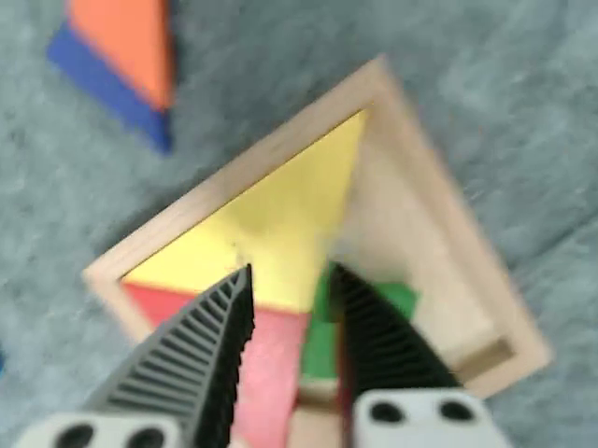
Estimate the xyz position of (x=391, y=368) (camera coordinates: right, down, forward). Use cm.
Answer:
(2.0, 3.0, 8.5)

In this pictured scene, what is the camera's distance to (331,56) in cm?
12.8

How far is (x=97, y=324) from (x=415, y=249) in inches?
4.57

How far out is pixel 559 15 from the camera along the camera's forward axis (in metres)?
0.129

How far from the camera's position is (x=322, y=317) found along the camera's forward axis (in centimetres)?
14.3

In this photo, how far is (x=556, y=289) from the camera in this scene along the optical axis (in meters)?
0.143

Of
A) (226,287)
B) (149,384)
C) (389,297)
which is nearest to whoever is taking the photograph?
(149,384)

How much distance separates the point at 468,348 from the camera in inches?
5.85

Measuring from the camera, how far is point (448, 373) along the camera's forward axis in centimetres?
8.4

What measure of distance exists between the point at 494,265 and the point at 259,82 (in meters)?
0.093

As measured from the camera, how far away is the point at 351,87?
117 mm

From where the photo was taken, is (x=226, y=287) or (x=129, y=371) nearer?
(x=129, y=371)

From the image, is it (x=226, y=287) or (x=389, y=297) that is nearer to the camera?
(x=226, y=287)

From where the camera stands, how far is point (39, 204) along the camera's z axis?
0.147 meters

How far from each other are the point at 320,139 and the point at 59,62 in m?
0.077

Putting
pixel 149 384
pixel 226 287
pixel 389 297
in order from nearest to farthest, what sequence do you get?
pixel 149 384, pixel 226 287, pixel 389 297

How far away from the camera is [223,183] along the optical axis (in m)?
0.127

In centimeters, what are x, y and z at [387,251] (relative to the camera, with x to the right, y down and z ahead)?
(3.1, 1.0, 13.6)

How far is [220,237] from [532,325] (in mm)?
106

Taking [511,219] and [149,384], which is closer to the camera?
[149,384]

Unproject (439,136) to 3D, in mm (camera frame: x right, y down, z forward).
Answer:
(47, -26, 133)

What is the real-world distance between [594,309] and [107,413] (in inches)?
6.01
